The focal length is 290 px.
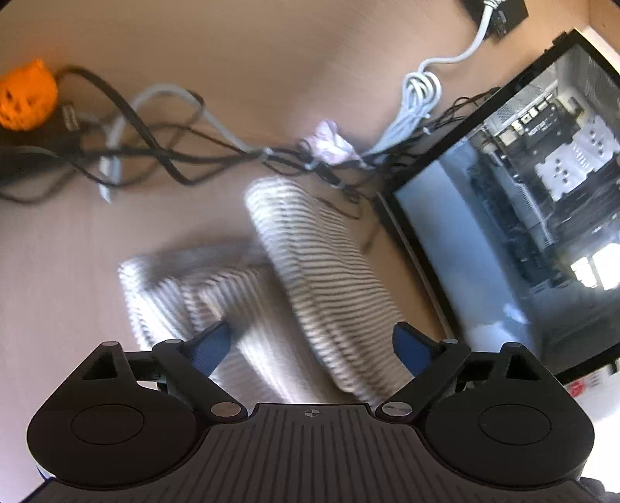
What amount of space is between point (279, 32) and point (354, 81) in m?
0.12

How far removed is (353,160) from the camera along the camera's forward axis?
14.48 inches

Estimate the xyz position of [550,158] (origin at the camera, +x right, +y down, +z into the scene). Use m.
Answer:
(0.280, -0.113, 0.236)

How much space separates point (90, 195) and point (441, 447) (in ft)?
0.82

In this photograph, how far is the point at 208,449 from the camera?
0.153 feet

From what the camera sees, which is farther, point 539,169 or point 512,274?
point 512,274

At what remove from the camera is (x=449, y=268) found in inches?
13.86

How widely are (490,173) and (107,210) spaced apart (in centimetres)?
45.5

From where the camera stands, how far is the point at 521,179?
298mm

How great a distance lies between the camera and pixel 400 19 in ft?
0.70

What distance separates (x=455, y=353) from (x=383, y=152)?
0.37 m

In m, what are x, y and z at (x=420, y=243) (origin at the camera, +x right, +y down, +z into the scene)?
(0.153, -0.018, 0.380)

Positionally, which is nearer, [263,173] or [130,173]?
[130,173]

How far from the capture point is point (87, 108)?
0.17 meters

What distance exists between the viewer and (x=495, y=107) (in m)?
0.27

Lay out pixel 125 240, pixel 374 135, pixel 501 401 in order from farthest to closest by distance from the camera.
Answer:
pixel 374 135
pixel 125 240
pixel 501 401

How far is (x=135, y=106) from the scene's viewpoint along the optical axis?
0.468ft
